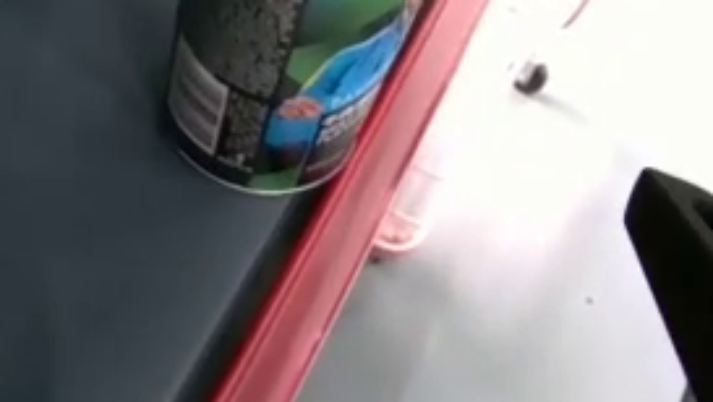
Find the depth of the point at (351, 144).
28 centimeters.
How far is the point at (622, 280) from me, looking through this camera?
153 centimeters.
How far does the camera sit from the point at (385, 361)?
128 centimeters.
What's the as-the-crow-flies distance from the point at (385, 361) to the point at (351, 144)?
103 centimeters.
